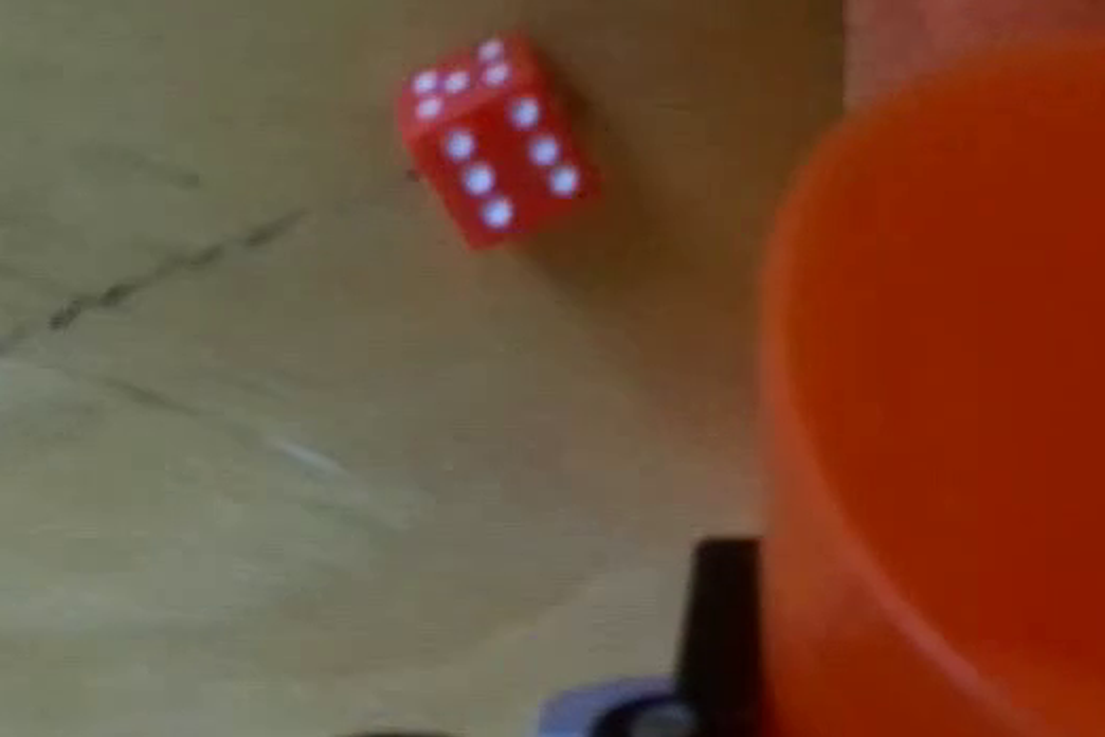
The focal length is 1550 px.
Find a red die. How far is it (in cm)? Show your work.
Position in the image: (487, 138)
Edge pixels: (451, 58), (532, 230)
Size in pixels = sqrt((532 - 451)^2 + (230 - 58)^2) = 190 px
Real size: about 1.9 cm
Distance from the camera = focal length * real size / size in pixels = 1550 * 1.9 / 190 = 15.5 cm
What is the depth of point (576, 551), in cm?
19.8
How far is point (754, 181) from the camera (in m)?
0.177
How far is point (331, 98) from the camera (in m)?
0.160
